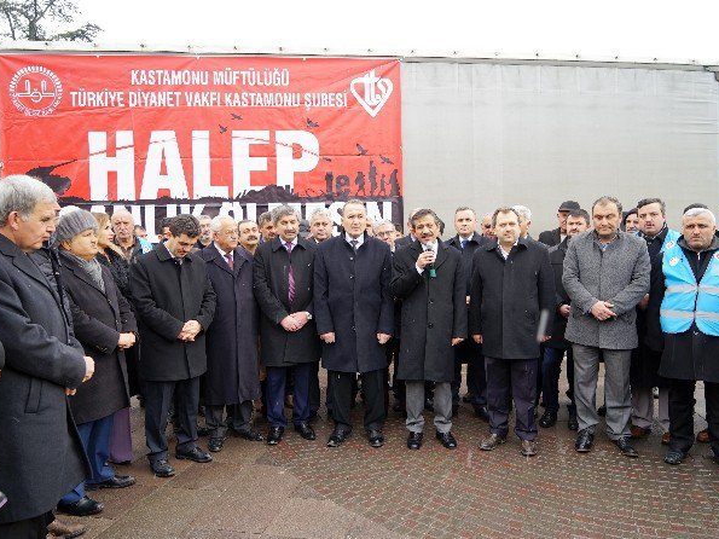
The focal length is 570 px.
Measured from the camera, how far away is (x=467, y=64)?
24.8 feet

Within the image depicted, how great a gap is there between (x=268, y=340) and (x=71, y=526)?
202cm

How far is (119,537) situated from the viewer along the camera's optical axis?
3.27 m

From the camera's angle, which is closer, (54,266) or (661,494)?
(54,266)

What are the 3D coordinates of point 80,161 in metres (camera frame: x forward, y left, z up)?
(7.38, 3.60, 1.40)

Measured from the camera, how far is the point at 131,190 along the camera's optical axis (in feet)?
24.5

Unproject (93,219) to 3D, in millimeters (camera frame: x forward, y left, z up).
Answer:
(3735, 1736, 328)

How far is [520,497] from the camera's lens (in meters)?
3.70

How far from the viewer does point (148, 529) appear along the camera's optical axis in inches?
132

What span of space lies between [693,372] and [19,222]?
169 inches

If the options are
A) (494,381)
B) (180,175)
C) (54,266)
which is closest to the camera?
(54,266)

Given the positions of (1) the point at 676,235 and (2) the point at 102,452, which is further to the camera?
(1) the point at 676,235

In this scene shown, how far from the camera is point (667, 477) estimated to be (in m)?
3.98

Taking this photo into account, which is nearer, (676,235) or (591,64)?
(676,235)

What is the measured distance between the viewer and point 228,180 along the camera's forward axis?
7.57m

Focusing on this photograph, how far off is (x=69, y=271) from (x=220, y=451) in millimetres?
1899

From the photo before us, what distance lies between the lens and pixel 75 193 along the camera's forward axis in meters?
7.37

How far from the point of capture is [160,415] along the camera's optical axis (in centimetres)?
424

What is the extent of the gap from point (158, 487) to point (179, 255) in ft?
5.45

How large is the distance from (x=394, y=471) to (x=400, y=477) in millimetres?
119

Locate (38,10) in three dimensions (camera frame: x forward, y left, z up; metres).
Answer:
(20.32, 11.40, 9.19)

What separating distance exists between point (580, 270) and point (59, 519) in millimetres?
4102

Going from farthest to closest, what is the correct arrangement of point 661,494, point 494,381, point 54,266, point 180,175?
1. point 180,175
2. point 494,381
3. point 661,494
4. point 54,266
